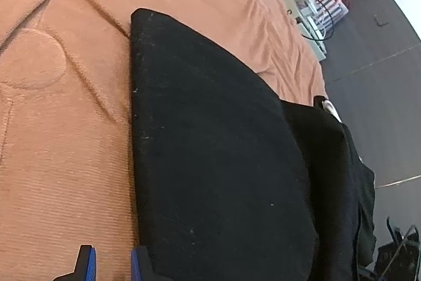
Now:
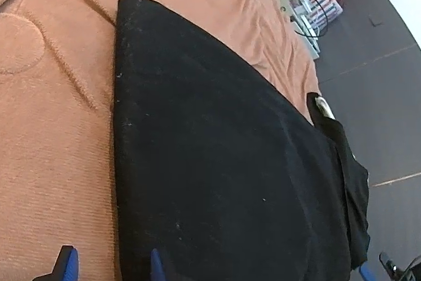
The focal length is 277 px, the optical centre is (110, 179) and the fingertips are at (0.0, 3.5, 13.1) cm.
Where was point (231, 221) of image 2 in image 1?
[241, 228]
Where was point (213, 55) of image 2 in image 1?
[221, 66]
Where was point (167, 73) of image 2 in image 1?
[179, 86]
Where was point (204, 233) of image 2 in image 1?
[217, 239]
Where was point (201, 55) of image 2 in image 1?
[211, 66]
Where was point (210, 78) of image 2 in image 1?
[219, 89]
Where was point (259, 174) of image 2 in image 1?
[266, 182]
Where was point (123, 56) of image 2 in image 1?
[138, 71]
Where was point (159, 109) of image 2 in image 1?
[173, 122]
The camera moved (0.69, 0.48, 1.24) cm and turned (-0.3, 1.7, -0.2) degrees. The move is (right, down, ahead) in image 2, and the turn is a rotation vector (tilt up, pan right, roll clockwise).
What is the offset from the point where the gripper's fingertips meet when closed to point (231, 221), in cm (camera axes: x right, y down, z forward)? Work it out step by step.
Match in image 1: (241, 228)
Lens distortion: too large to triangulate
Depth by eye: about 18.3 cm
Right of the camera: about 8.6 cm
Down from the camera: about 3.0 cm
From the fingertips = (right, down, depth) - fingertips = (8.6, 3.0, 18.3) - (0.0, 3.5, 13.1) = (8.6, -0.5, 5.2) cm
Between the fingers? no
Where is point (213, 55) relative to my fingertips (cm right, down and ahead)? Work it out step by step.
Match in image 1: (221, 66)
Lens distortion: too large to triangulate
Depth by eye: about 22.3 cm
Right of the camera: about 9.4 cm
Down from the camera: about -11.4 cm
From the fingertips = (right, down, depth) - fingertips = (9.4, -11.4, 22.3) - (0.0, 3.5, 13.1) = (9.4, -14.9, 9.2) cm
Between the fingers? no
